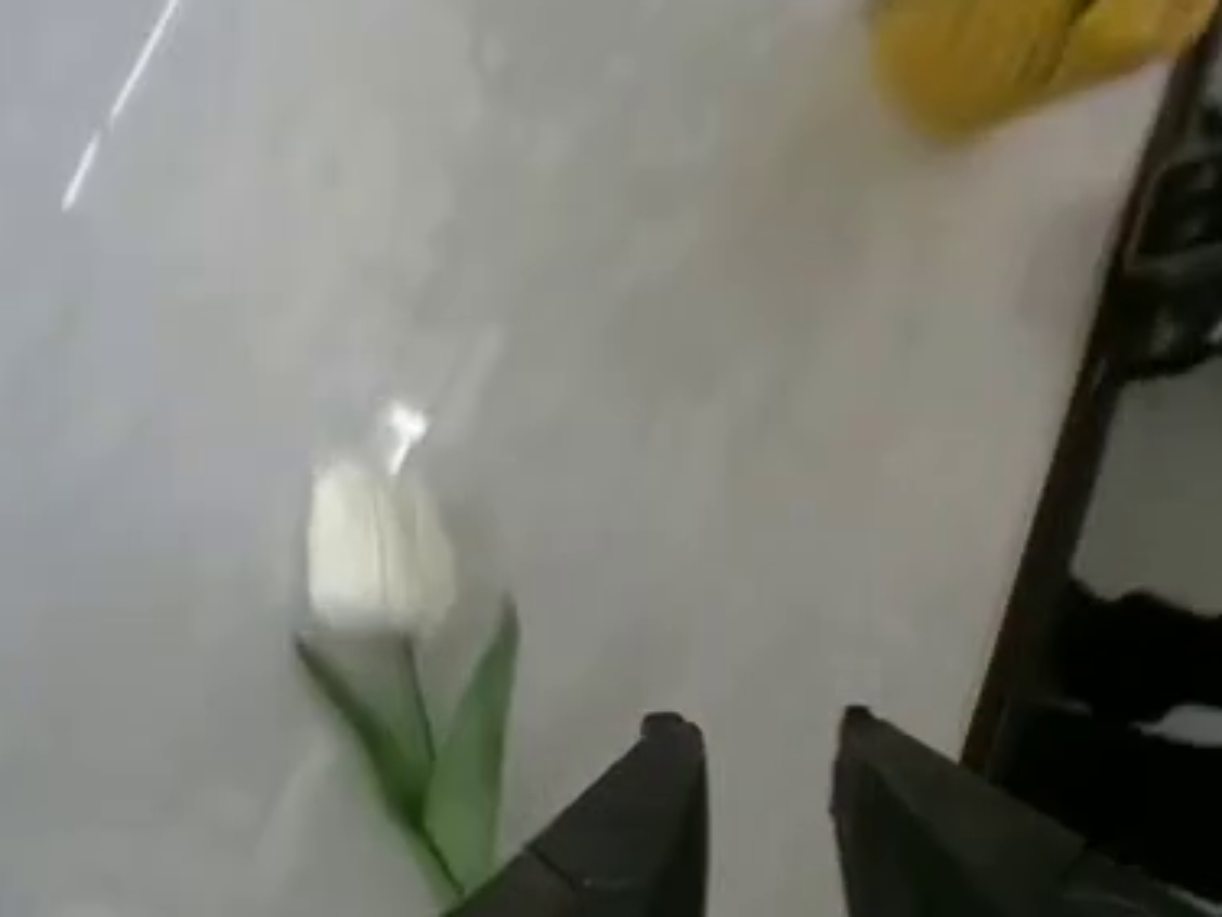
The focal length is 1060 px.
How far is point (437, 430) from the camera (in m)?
0.272
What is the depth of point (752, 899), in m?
0.314
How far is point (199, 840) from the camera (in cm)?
25.0
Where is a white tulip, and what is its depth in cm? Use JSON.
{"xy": [381, 554], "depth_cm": 26.7}
